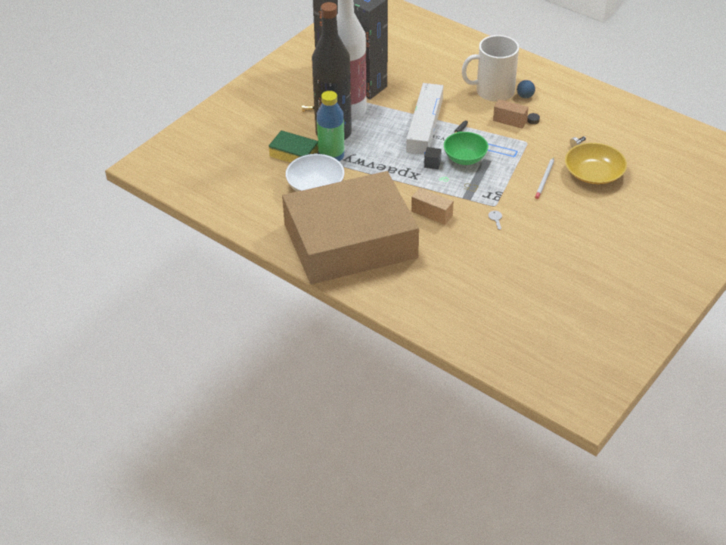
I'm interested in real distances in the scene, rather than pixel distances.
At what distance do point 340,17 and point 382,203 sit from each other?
1.351 ft

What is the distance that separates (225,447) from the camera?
3060mm

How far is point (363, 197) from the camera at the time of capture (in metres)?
2.244

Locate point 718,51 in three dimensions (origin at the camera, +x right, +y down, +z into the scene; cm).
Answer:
(126.0, -78.1, 425.3)

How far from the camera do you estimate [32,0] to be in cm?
454.2

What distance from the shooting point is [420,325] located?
2.118m

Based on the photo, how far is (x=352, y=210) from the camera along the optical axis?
2220 mm

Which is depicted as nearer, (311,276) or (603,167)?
(311,276)

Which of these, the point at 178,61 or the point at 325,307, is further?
the point at 178,61

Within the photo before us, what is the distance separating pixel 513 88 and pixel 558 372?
2.543 ft

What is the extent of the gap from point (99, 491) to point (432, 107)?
1281 millimetres

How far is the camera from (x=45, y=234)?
3629mm

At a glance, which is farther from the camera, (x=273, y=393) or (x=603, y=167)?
(x=273, y=393)

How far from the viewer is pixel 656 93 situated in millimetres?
4086

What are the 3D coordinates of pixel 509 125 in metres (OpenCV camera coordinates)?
(0.306, -0.308, 2.514)

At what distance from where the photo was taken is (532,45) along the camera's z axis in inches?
169.14

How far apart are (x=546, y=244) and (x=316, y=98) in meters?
0.554

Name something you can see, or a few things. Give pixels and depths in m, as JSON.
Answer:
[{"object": "bowl", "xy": [314, 172], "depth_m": 2.405}, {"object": "pen", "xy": [544, 179], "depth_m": 2.380}]
